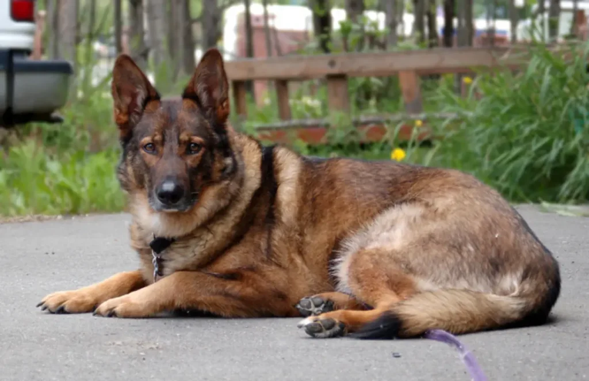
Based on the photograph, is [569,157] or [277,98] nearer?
[569,157]

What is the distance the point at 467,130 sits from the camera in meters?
9.16

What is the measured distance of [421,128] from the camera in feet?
32.9

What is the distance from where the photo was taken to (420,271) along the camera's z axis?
4.25 meters

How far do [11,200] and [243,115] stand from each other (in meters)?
4.13

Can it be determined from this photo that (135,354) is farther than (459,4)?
No

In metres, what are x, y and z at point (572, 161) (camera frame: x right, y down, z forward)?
(2.46, -0.26, 8.42)

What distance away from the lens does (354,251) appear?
4.52m

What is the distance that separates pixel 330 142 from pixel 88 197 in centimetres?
315

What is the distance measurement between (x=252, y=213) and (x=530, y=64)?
5.06 meters

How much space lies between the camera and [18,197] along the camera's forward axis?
817cm

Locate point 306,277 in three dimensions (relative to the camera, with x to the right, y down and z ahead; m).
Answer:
(0.06, 0.42, 4.64)

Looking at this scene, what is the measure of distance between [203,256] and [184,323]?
40 cm

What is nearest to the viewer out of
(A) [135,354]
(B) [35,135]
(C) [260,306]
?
(A) [135,354]

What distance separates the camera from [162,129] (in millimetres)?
4547

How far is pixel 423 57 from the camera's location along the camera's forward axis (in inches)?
435

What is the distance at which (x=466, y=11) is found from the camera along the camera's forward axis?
1756 cm

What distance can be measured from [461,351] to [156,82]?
367 inches

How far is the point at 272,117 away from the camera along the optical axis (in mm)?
12328

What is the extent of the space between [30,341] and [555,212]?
16.5 feet

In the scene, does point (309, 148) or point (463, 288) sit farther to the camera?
point (309, 148)

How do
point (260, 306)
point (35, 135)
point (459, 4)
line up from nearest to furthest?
point (260, 306) → point (35, 135) → point (459, 4)

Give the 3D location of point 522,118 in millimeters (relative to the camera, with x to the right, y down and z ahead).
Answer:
(2089, -656, 8719)
